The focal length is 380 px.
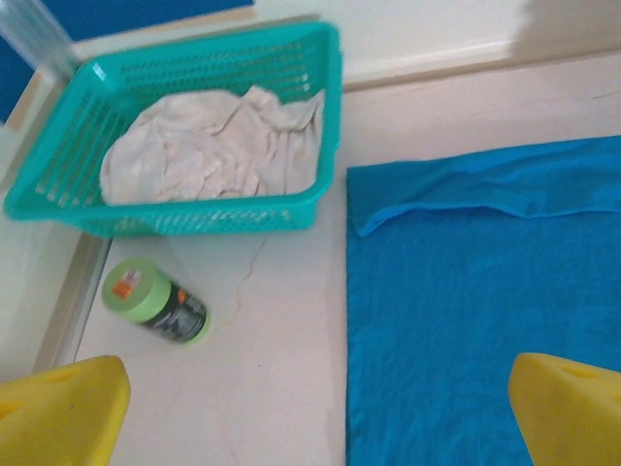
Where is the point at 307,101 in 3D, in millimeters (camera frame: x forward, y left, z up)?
(512, 5, 176)

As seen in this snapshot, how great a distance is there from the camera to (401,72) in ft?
1.72

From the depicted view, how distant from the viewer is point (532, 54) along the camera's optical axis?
0.50 metres

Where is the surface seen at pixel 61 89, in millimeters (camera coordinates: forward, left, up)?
(506, 334, 191)

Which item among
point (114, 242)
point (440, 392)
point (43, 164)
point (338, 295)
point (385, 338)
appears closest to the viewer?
point (440, 392)

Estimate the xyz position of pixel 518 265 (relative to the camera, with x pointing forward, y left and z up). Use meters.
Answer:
(0.360, -0.197, -0.031)

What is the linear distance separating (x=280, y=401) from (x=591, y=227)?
0.34 metres

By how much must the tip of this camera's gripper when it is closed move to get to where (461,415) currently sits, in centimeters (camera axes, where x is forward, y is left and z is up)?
(21.4, -12.1, -11.4)

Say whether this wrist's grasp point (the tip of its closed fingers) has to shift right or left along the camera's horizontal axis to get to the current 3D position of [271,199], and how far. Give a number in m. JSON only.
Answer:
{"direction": "left", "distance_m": 0.036}

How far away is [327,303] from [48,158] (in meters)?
0.35

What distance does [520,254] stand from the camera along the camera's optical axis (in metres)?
0.36

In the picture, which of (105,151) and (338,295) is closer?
(338,295)

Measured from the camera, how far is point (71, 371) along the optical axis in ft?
0.27

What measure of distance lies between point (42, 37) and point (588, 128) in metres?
0.66

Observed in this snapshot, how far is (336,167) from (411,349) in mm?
232

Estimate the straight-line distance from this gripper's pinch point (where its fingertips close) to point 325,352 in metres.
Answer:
0.28

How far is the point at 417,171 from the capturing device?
1.419 ft

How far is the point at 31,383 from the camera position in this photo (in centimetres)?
7.6

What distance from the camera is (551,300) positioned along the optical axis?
0.34 meters

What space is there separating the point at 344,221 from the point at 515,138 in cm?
22.1

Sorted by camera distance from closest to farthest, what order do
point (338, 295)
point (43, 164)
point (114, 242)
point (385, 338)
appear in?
point (385, 338), point (338, 295), point (43, 164), point (114, 242)

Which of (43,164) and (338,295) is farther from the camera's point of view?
(43,164)

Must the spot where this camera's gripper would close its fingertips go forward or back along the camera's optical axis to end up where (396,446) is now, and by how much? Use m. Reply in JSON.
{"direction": "forward", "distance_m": 0.213}

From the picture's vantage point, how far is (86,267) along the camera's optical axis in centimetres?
46.7

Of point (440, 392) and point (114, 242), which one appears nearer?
point (440, 392)

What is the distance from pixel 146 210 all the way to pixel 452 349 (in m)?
0.31

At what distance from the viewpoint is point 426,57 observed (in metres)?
0.51
